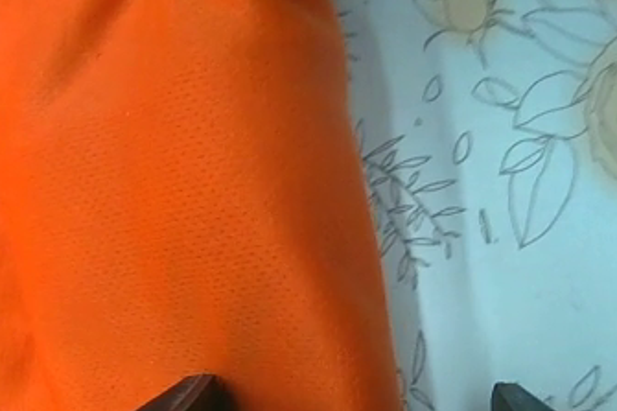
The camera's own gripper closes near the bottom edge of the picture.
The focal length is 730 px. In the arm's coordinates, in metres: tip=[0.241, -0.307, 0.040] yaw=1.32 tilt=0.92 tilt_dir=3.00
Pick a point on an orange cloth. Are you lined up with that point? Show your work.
Orange cloth: at (72, 190)
Going straight down, the gripper lands at: (352, 396)
Offset right in the image ≈ -0.058 m
Offset up in the image ≈ 0.042 m
Image right, in the arm's axes = (cos(yaw), sin(yaw)) = (cos(1.32), sin(1.32)) = (0.248, 0.969)
Image up, in the arm's axes = (-sin(yaw), cos(yaw)) = (-0.969, 0.248)
Move = offset right × image right + offset up × image up = -0.058 × (0.248, 0.969) + 0.042 × (-0.969, 0.248) = (-0.055, -0.046) m
Target = tip + move = (0.241, -0.307) + (-0.055, -0.046) = (0.186, -0.353) m
Length of the move = √((-0.055)² + (-0.046)²) = 0.072 m
Lined up (within 0.02 m)? 0.072 ≥ 0.02, so no
